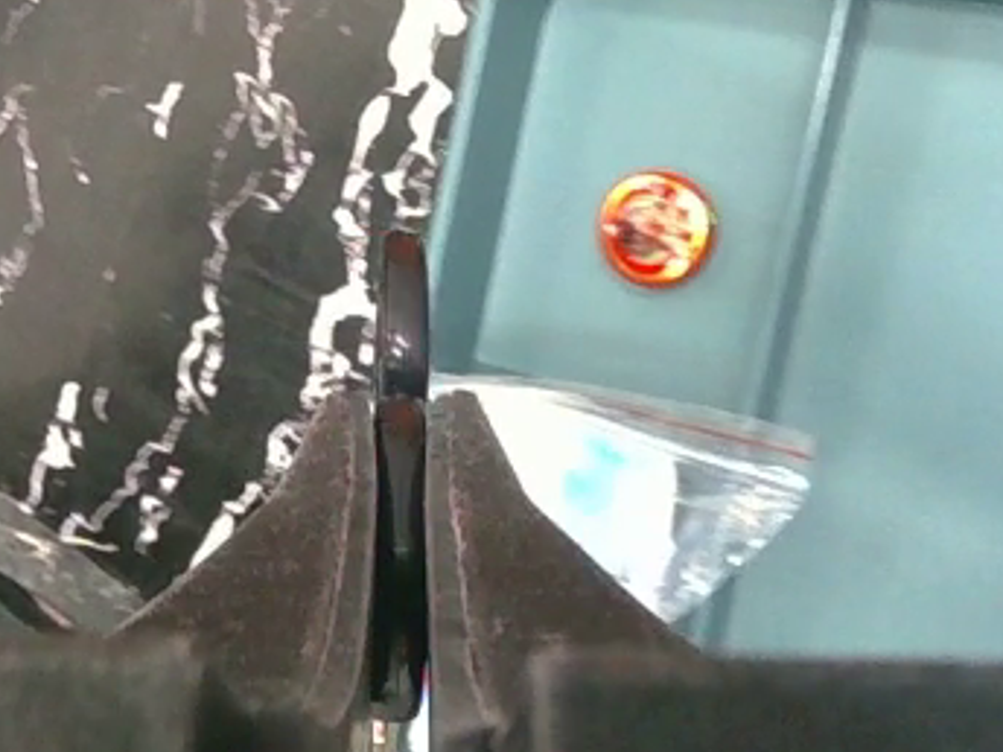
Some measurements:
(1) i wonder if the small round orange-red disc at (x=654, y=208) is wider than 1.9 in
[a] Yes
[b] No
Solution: b
